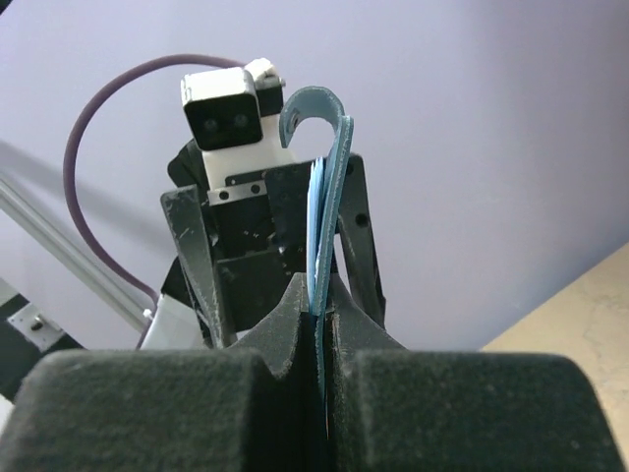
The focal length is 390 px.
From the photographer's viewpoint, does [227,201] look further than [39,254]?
No

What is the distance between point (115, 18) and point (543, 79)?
25.22 inches

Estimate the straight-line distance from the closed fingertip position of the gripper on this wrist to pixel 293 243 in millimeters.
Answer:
90

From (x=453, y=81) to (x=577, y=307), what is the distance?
40.6 centimetres

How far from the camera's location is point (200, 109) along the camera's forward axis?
0.709 ft

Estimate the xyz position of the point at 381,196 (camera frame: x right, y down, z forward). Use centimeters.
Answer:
(10.1, -7.5, 64.3)

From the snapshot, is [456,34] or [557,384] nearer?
[557,384]

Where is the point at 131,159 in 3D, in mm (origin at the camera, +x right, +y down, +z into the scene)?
(-307, -131, 619)

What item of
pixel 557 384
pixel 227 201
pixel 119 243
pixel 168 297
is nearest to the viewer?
pixel 557 384

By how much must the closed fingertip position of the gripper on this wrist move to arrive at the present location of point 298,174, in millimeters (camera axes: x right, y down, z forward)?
(-13, -56, 85)

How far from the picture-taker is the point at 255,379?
37 mm

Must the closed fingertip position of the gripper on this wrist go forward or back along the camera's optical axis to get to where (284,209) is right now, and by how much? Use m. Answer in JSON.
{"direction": "forward", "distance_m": 0.087}

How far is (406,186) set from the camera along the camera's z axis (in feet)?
2.085

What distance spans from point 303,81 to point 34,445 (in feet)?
2.009

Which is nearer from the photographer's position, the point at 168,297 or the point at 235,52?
the point at 168,297

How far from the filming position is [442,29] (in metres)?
0.558

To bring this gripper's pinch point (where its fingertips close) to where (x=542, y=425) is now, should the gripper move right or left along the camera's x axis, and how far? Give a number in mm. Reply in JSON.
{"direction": "right", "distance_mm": 19}

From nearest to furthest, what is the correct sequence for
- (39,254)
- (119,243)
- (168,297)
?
(168,297), (119,243), (39,254)

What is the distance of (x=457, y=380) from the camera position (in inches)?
1.28

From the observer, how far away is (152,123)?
596mm

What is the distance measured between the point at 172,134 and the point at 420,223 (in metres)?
0.427

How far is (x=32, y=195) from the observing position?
0.649 metres

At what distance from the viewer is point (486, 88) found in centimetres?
58.2

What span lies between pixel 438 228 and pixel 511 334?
225 millimetres

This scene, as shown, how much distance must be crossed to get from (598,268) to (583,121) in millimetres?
242

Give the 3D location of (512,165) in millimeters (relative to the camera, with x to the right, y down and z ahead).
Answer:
(309, -122, 619)

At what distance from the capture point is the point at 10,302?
98.9cm
